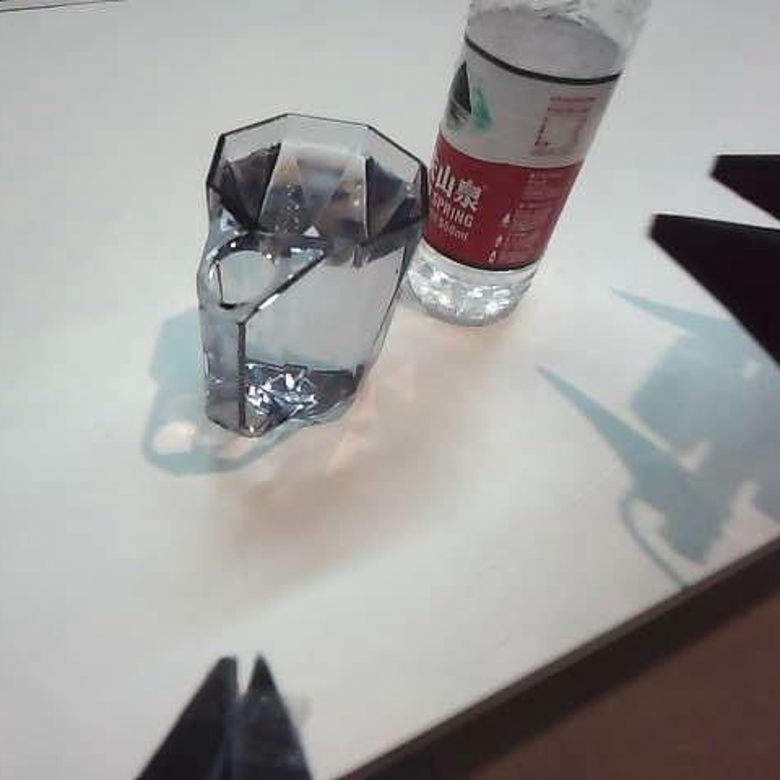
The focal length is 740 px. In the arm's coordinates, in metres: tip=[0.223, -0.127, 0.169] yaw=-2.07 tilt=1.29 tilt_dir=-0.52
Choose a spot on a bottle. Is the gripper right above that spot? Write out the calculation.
Bottle: pixel (540, 60)
Where the gripper would land: below the picture
Offset right in the picture ≈ 0.090 m
Offset up in the picture ≈ 0.245 m
Picture right, in the arm's axes = (cos(yaw), sin(yaw)) = (cos(-2.07), sin(-2.07)) = (-0.479, -0.878)
Picture up, in the arm's axes = (-sin(yaw), cos(yaw)) = (0.878, -0.479)
Move = offset right × picture right + offset up × picture up = 0.090 × (-0.479, -0.878) + 0.245 × (0.878, -0.479) = (0.172, -0.196) m
New position = tip + move = (0.223, -0.127) + (0.172, -0.196) = (0.395, -0.323) m
Length of the move = √(0.172² + (-0.196)²) = 0.261 m
Lined up (within 0.02 m)? 0.261 ≥ 0.02, so no
